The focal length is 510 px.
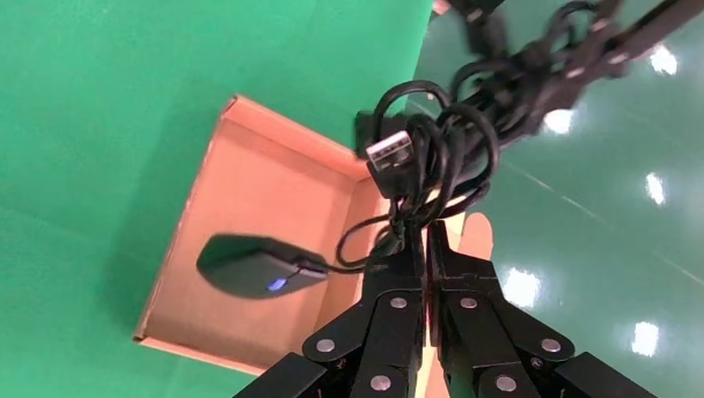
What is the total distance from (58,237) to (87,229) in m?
0.022

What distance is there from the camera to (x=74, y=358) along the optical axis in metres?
0.424

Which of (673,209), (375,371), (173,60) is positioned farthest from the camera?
(673,209)

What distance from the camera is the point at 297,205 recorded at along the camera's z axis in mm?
541

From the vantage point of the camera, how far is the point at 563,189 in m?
0.786

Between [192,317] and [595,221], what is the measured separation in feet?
2.157

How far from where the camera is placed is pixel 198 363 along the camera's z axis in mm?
469

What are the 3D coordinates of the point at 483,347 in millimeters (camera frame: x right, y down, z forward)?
(27, 30, 99)

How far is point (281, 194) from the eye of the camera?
53.5 cm

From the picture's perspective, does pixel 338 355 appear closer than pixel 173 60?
Yes

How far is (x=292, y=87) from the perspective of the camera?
1.861 feet

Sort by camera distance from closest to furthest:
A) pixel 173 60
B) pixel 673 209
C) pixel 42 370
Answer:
1. pixel 42 370
2. pixel 173 60
3. pixel 673 209

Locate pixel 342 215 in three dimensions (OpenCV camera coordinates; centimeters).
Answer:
(-1.0, 1.9, 56.6)

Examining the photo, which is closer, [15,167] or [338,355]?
[338,355]

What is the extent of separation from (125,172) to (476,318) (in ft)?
1.411

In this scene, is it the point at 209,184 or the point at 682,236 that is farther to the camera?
the point at 682,236

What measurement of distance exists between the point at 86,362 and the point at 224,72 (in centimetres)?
29.8

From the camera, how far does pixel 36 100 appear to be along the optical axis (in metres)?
0.448

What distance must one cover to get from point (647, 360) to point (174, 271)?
806mm

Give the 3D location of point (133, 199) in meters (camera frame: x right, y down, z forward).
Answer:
(-0.194, 0.001, 0.469)

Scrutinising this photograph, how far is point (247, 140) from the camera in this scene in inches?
20.70

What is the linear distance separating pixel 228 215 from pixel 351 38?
0.265 meters

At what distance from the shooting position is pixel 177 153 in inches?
19.53
